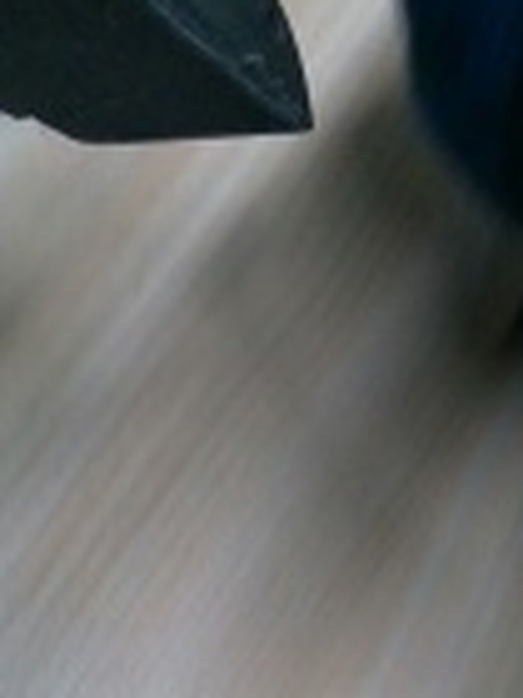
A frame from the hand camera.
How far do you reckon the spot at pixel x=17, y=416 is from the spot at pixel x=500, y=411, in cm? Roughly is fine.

7

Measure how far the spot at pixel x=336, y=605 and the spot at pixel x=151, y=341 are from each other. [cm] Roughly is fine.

4

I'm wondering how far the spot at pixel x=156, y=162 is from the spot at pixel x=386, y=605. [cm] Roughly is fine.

6

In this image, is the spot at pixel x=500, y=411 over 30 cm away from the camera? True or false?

false

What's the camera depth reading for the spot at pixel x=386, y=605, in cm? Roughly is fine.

14

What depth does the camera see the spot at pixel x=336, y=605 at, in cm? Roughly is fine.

14

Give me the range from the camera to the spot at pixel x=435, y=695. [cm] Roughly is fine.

14

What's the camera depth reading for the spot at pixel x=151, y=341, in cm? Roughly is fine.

13

